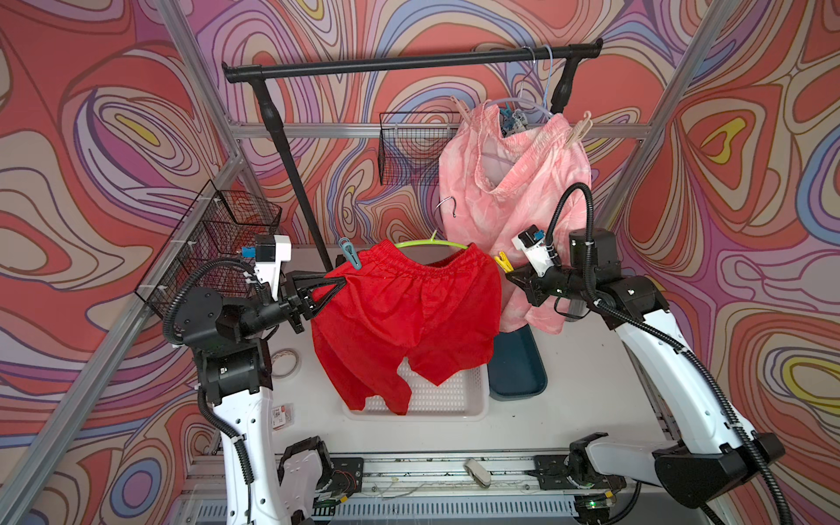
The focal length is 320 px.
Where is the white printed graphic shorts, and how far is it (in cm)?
(516, 122), 75.7 cm
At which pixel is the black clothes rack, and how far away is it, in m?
(570, 54), 0.584 m
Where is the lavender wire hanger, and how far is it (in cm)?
(534, 50), 57.1 cm
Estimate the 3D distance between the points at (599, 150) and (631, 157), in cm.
10.0
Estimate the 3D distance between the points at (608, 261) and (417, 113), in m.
0.663
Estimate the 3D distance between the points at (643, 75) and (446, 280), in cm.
74.5
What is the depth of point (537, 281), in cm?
60.8
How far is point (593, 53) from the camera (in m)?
0.586
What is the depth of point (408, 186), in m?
1.078
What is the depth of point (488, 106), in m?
0.698
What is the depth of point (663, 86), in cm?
84.2
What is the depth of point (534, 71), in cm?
82.9
